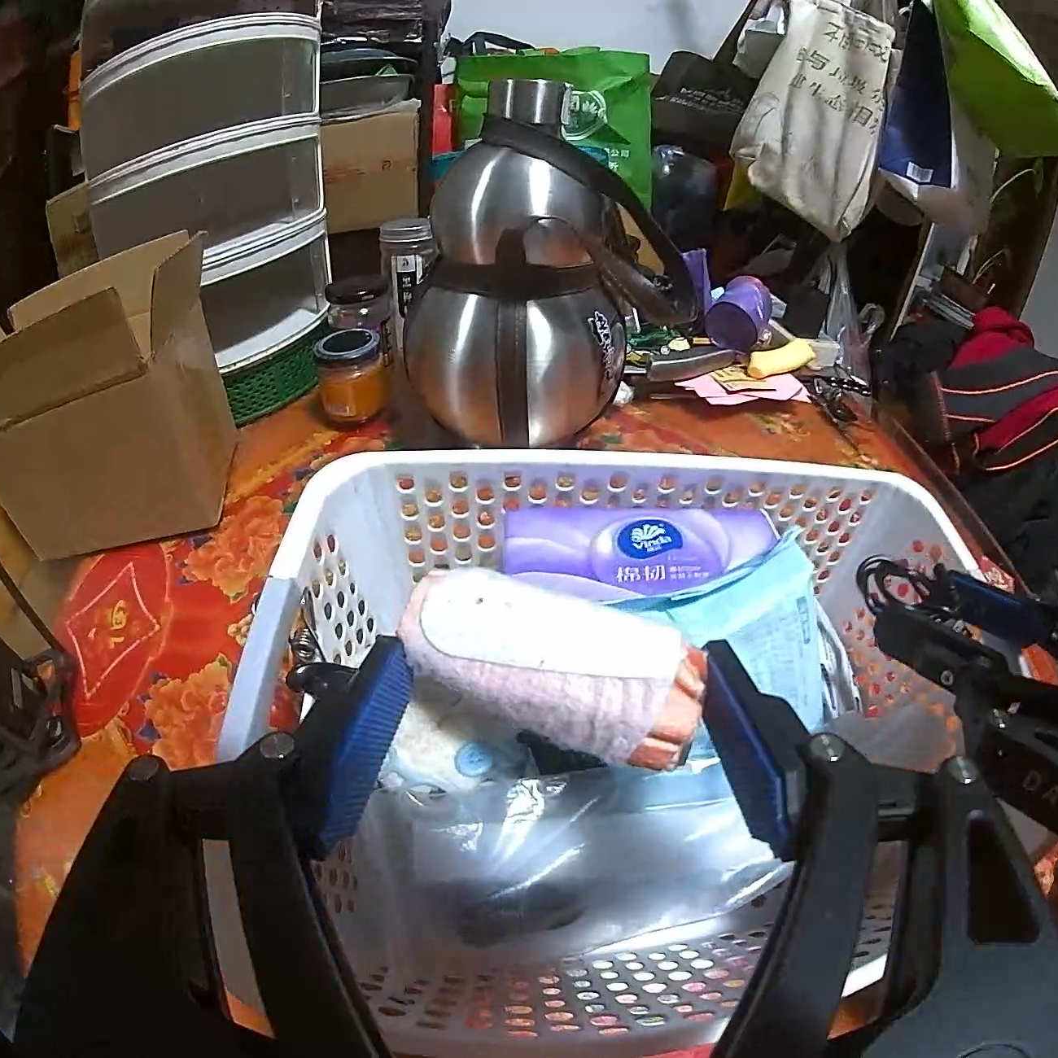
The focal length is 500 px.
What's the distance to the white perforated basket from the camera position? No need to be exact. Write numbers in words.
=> Eight inches
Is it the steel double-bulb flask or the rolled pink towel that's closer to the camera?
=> The rolled pink towel
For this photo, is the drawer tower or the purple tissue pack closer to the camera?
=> The purple tissue pack
